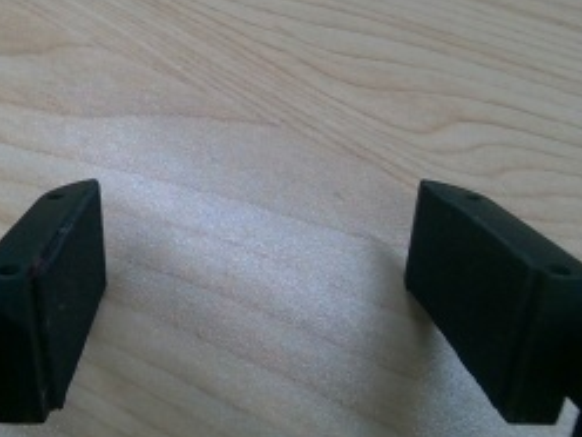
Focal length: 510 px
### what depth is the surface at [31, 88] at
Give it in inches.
4.7 in.

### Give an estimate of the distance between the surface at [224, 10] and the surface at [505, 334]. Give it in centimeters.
11.0 cm.

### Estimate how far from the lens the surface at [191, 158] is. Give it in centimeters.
11.7 cm.

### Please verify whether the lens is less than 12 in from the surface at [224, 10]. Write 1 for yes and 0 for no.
1

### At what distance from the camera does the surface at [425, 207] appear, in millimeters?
89 mm.

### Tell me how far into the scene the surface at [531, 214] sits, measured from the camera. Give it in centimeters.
12.2 cm.

